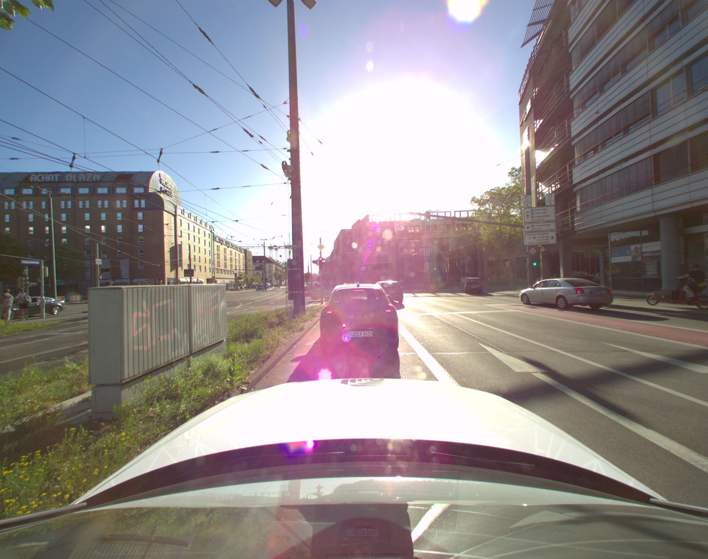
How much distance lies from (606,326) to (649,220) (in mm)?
11841

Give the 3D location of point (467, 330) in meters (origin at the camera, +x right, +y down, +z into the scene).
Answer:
(3.19, 1.54, 7.81)

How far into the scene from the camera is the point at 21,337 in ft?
33.4

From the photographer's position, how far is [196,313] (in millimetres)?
4324

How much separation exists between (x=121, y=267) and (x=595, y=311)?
73521 millimetres

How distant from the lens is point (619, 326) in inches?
313

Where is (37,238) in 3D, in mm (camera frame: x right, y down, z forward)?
(-70604, -8598, 58208)

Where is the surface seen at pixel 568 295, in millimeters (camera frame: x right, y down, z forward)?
(9581, 795, 12094)

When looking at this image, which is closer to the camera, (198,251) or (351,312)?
(351,312)

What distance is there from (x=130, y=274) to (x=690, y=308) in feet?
264

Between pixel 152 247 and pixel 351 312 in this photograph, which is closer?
pixel 351 312

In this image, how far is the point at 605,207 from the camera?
16048mm

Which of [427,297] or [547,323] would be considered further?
[427,297]

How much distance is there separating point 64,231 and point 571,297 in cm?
8896

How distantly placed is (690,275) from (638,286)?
737 centimetres

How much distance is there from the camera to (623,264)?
17.6 m

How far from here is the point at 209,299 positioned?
4.71m

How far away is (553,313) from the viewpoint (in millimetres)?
10888

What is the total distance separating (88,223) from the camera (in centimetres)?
5883

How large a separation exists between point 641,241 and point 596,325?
13.2 metres

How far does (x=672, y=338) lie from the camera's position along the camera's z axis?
6.41 metres

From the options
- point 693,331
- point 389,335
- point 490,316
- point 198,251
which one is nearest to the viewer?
point 389,335

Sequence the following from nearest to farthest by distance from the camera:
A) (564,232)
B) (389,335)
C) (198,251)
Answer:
(389,335), (564,232), (198,251)
